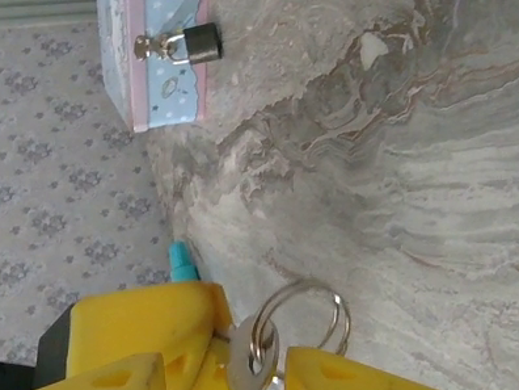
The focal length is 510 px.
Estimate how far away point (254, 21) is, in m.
0.38
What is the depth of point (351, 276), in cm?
32.6
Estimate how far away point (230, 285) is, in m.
0.54
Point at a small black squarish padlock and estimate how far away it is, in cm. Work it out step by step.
Pixel: (202, 42)
Edges: (136, 55), (221, 40)
Size in pixels = sqrt((221 - 136)^2 + (55 - 40)^2) = 86 px
Real size: about 7.7 cm
Distance from the camera = focal length * real size / size in pixels = 510 * 7.7 / 86 = 45.7 cm
